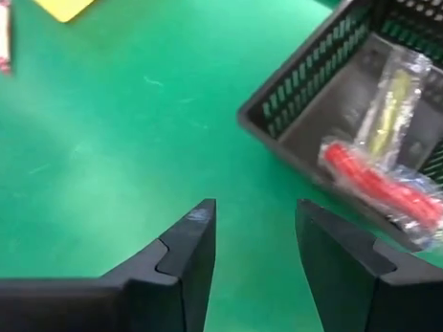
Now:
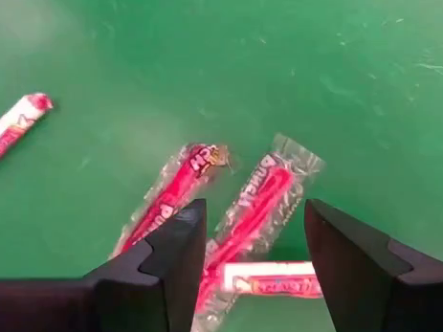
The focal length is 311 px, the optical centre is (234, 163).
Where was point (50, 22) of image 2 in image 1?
out of view
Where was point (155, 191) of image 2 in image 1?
out of view
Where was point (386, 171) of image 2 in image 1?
out of view
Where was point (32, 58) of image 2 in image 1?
out of view
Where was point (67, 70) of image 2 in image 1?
out of view
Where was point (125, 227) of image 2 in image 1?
out of view
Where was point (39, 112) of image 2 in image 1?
out of view
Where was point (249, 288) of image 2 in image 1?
out of view
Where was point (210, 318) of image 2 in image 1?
out of view
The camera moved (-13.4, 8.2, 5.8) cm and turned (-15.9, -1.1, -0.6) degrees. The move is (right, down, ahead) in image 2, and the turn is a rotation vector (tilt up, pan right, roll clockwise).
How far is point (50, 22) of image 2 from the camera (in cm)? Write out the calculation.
In image 1: out of view, so can't triangulate
Estimated depth ≈ 17.6 cm
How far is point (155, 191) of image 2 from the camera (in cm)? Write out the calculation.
In image 1: out of view, so can't triangulate
Estimated depth ≈ 15.9 cm
